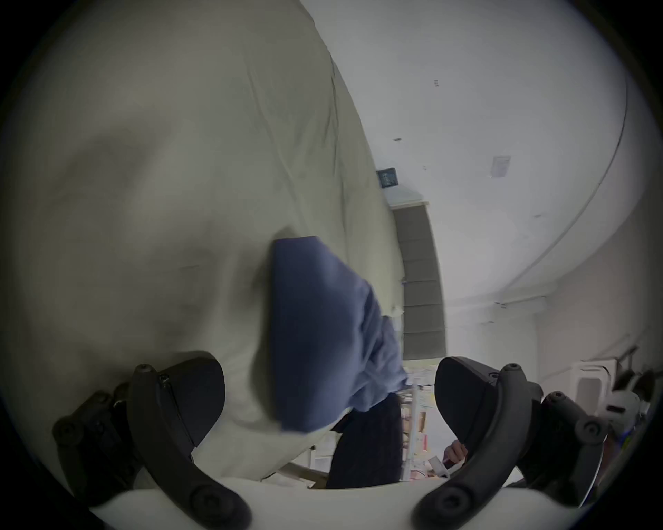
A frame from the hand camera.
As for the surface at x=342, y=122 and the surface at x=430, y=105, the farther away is the surface at x=430, y=105.
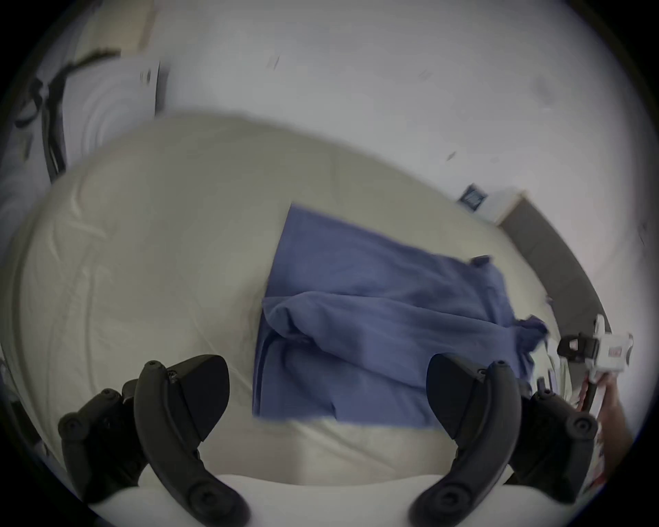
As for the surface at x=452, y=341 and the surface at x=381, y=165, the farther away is the surface at x=381, y=165.
